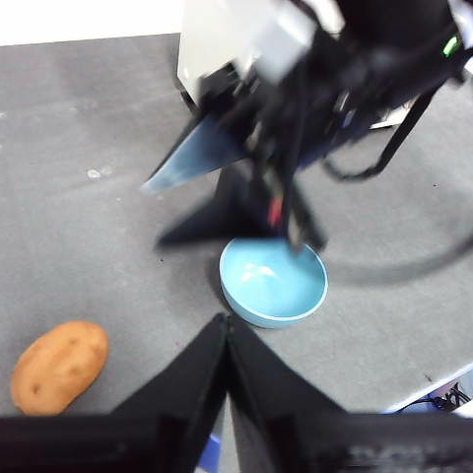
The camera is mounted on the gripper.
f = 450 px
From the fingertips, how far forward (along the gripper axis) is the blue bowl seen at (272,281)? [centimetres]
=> 37.9 cm or so.
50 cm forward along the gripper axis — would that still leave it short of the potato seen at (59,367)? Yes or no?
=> No
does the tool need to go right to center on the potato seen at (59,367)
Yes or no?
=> No
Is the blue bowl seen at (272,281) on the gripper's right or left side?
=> Hmm, right.
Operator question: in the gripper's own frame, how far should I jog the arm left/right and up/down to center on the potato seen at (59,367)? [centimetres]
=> The alignment correction needed for the potato seen at (59,367) in the gripper frame is 14.3 cm left and 16.8 cm down.
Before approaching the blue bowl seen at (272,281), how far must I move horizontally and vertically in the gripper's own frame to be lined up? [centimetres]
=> The gripper should go 5.5 cm right and 16.7 cm down.
